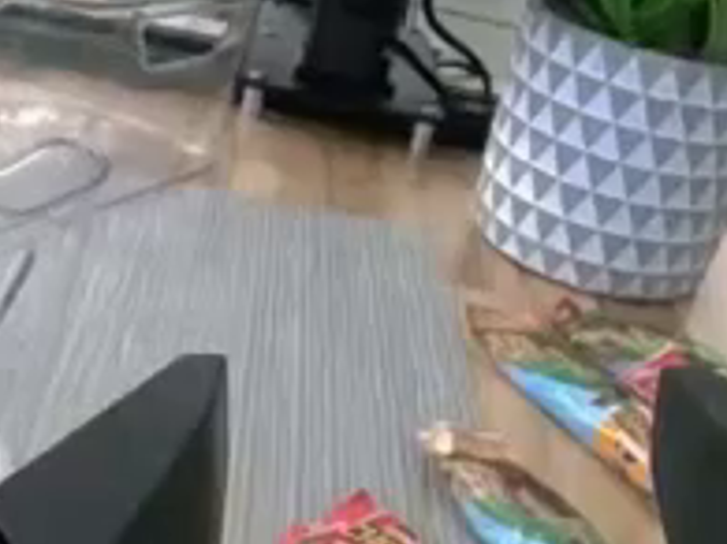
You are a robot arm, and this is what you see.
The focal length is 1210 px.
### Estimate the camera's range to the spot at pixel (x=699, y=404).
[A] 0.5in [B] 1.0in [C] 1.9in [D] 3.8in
D

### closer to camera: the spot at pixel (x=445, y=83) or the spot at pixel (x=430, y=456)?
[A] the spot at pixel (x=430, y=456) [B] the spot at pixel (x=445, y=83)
A

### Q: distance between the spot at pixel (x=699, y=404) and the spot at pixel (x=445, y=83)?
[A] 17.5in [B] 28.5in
B

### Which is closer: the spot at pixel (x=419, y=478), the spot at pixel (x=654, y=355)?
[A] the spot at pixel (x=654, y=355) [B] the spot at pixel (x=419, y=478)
B

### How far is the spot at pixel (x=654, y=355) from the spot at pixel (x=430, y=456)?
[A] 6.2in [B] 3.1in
A

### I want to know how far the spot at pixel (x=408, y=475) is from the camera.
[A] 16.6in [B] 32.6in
A

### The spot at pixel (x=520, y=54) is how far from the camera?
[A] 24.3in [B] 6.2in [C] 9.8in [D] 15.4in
A

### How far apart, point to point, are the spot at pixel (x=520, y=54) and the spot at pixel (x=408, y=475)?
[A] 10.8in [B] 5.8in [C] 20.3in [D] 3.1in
A

